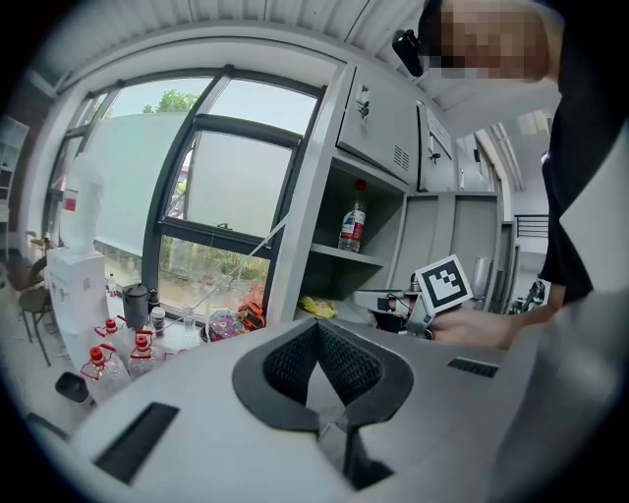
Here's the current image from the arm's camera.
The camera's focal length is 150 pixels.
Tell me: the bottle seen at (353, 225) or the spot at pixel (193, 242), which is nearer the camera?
bottle seen at (353, 225)
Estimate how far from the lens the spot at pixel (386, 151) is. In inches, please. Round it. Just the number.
14
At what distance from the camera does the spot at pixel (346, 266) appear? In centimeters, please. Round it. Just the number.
66
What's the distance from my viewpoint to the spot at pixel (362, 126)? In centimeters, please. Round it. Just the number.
32
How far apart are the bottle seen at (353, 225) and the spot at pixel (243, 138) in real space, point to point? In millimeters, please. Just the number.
1190
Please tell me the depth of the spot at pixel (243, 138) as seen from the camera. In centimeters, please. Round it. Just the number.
95
